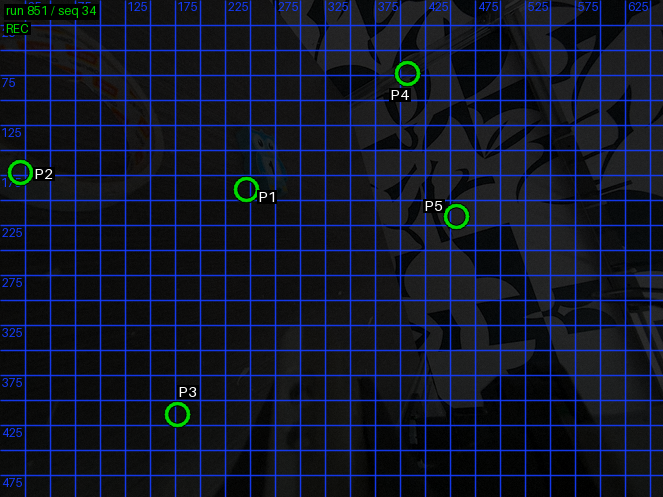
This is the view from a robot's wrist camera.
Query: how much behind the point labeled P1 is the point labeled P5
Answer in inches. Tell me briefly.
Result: 18.7 inches more distance.
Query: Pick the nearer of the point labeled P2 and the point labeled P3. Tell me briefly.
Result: The point labeled P2 is the nearer one.
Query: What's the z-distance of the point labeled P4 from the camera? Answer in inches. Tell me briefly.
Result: Somewhere near 31.0 inches.
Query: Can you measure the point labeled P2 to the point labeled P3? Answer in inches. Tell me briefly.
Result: Close to 5.4 inches.
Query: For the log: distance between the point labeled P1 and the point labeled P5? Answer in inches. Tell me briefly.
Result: That's roughly 24.9 inches.
